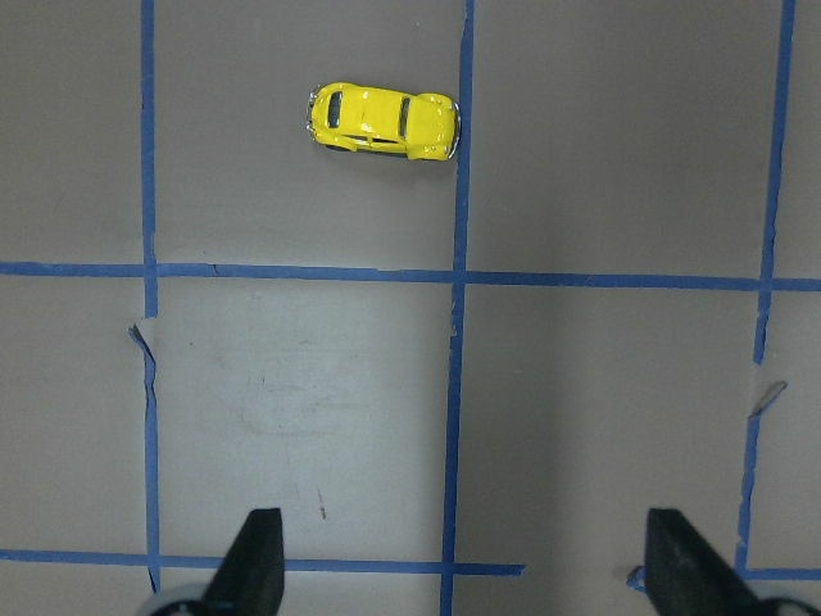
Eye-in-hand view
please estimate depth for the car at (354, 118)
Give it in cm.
42.3
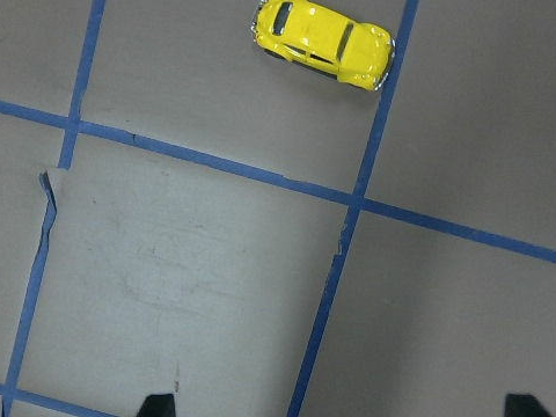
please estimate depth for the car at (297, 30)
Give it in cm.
40.1
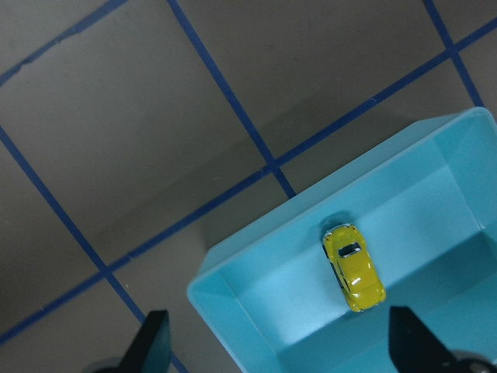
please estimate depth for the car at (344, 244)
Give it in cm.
40.9
